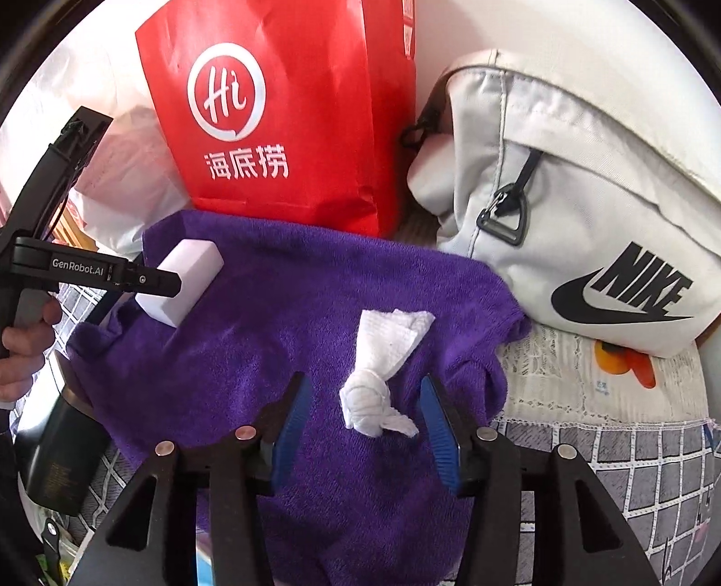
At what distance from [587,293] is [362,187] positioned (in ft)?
0.561

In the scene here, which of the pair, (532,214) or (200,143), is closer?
(532,214)

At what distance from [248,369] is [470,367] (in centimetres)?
13.7

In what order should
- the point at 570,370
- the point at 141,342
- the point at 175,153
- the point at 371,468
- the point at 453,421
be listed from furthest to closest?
the point at 175,153 > the point at 141,342 > the point at 570,370 > the point at 371,468 > the point at 453,421

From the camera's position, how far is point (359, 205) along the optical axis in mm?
200

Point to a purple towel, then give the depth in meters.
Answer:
(278, 308), 0.205 meters

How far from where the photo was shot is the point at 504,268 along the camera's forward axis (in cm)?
16.9

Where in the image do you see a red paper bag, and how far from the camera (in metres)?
(278,111), 0.157 metres

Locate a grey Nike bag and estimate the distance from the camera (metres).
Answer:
(589, 203), 0.117 metres

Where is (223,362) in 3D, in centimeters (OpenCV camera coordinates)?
(-9.6, 4.7, 17.6)

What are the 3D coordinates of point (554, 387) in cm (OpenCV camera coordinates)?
(13.4, 6.3, 15.2)

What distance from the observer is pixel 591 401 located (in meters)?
0.139

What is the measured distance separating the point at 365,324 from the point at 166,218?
0.259 m

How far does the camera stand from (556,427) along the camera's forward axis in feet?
0.430

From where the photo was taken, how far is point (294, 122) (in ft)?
0.529

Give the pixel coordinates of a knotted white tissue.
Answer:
(383, 344)

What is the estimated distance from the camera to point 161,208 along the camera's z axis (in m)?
0.265

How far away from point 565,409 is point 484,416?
0.081 meters

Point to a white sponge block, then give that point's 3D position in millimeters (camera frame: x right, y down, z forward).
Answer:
(196,266), at (-141, -24, 212)

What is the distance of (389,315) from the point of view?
0.189 m

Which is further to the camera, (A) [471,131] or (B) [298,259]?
(B) [298,259]

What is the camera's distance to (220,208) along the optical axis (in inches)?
10.05

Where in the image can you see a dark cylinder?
(64, 454)
